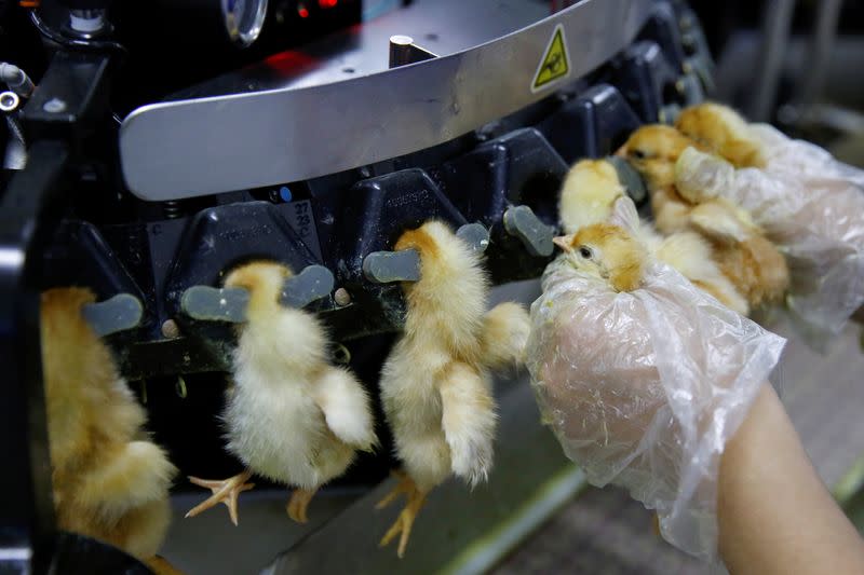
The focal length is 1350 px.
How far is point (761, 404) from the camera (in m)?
0.594
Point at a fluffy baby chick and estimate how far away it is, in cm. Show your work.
Pixel: (446, 370)
Endpoints: (401, 555), (459, 241)
Size in the image = √((459 − 401)² + (555 − 241)²) = 319 px
Actual size ≈ 15.0 cm
Distance = focal length × actual size / size in the image = 1350 × 15.0 / 319 = 63.5 cm
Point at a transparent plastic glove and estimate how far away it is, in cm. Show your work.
Pixel: (648, 387)
Endpoints: (559, 258), (715, 556)
Size in the image = √((715 − 559)² + (556 − 258)²) = 336 px
Actual size ≈ 15.1 cm
Distance = focal length × actual size / size in the image = 1350 × 15.1 / 336 = 60.7 cm
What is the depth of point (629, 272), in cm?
63.6
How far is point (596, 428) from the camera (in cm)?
61.6
